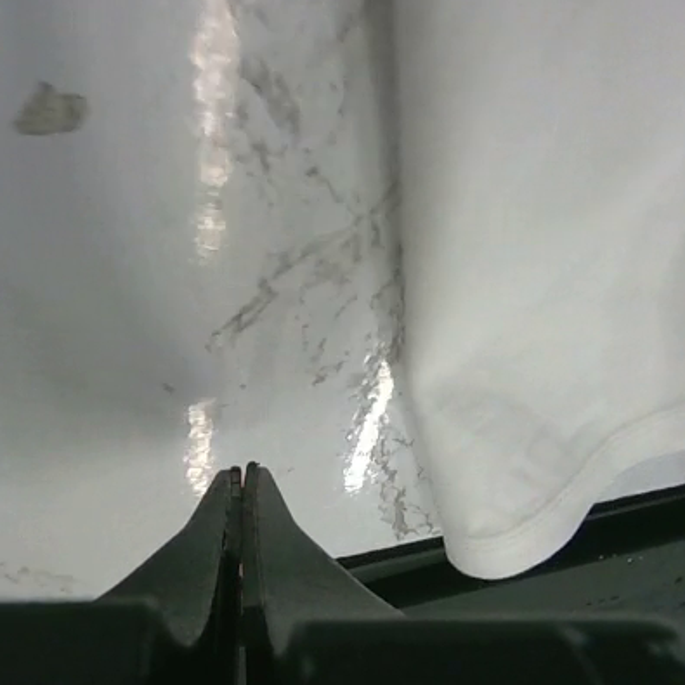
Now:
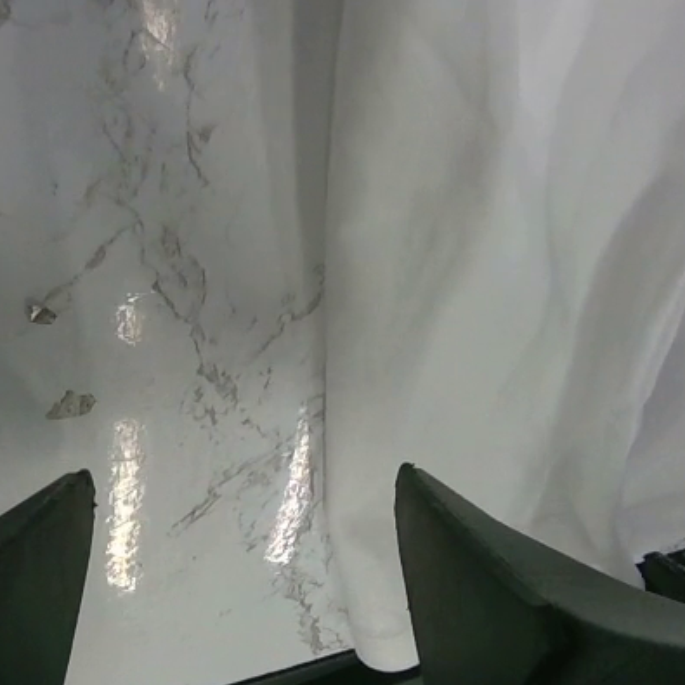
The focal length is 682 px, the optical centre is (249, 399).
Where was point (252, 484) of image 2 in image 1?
[321, 280]
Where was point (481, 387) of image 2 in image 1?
[651, 156]
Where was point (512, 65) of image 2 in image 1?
out of view
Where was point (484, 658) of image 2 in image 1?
on the gripper
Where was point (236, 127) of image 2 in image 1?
out of view
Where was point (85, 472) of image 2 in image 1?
moved
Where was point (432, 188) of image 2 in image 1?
out of view
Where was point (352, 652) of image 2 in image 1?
[443, 542]
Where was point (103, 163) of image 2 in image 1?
out of view
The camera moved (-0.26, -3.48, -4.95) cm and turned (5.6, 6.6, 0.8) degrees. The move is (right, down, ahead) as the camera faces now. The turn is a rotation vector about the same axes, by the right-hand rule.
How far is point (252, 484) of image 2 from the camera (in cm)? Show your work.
Same point in image 1: (321, 280)
Lens distortion: small
Without the rotation = (321, 280) rotated by (-5.6, -6.6, -0.8) degrees = (241, 348)
Parallax in y = 348 - 484 = -136 px
Pixels from centre = 348 - 399 = -51 px
Depth = (focal length * move down - pixels from centre * move ahead) / parallax = (682 * (-3.48) - (-51) * (-4.95)) / (-136) = (-2373.36 - 252.45) / (-136) = -2625.81 / (-136) = 19.3 cm
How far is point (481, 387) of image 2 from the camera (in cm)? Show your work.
Same point in image 1: (651, 156)
Lens distortion: small
Without the rotation = (651, 156) rotated by (-5.6, -6.6, -0.8) degrees = (539, 236)
Parallax in y = 236 - 387 = -151 px
Pixels from centre = 236 - 399 = -163 px
Depth = (focal length * move down - pixels from centre * move ahead) / parallax = (682 * (-3.48) - (-163) * (-4.95)) / (-151) = (-2373.36 - 806.85) / (-151) = -3180.21 / (-151) = 21.1 cm
